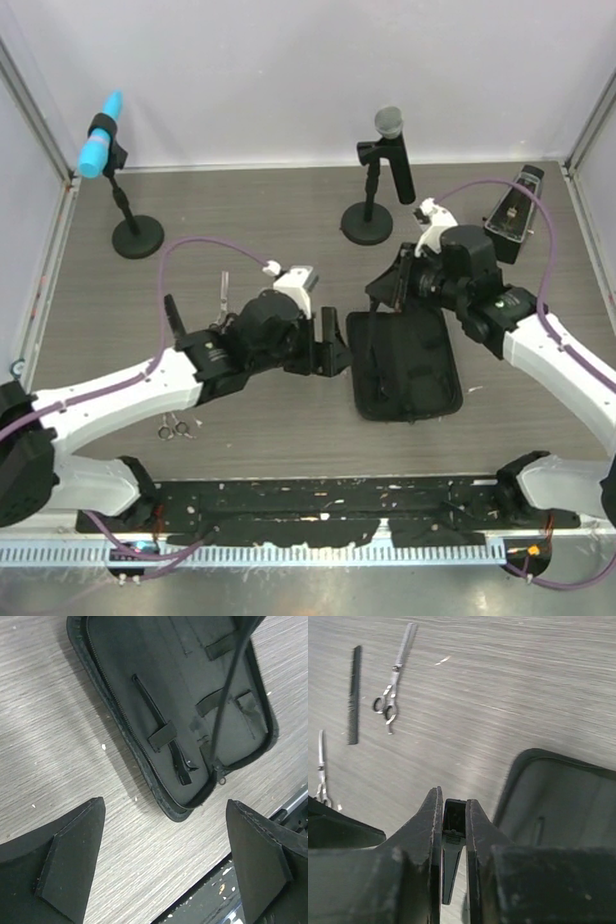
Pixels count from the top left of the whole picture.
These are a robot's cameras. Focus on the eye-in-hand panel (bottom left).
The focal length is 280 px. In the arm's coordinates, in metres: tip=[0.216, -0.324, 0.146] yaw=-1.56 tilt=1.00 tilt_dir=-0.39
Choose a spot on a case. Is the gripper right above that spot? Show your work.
Case: at (180, 679)
Going straight down, the gripper lands at: (93, 791)
Gap right in the picture ≈ 0.088 m
Gap up in the picture ≈ 0.118 m
Picture right, in the arm's axes = (cos(yaw), sin(yaw)) = (cos(-1.56), sin(-1.56)) = (0.011, -1.000)
Picture up, in the arm's axes = (-sin(yaw), cos(yaw)) = (1.000, 0.011)
Move = gap right × picture right + gap up × picture up = 0.088 × (0.011, -1.000) + 0.118 × (1.000, 0.011) = (0.119, -0.087) m
Target = tip + move = (0.216, -0.324) + (0.119, -0.087) = (0.335, -0.411) m
Distance to move = √(0.119² + (-0.087)²) = 0.147 m
Lined up (within 0.02 m)? 0.147 ≥ 0.02, so no
